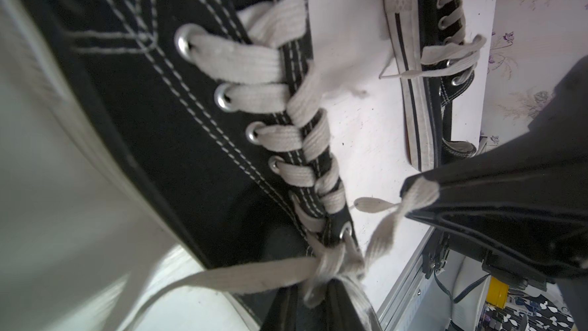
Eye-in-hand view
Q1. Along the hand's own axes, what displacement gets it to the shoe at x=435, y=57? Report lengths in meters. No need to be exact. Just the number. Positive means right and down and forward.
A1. [0.10, -0.08, 0.13]

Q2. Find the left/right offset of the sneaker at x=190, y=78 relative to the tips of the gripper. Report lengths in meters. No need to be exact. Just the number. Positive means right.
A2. -0.04

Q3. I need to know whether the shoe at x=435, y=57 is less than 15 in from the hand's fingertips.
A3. yes

